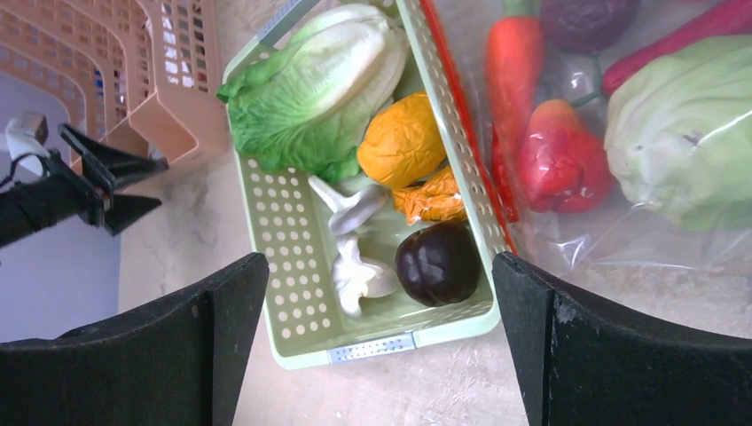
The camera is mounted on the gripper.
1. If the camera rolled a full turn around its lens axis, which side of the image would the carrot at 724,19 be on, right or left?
right
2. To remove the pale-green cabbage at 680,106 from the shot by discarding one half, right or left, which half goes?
right
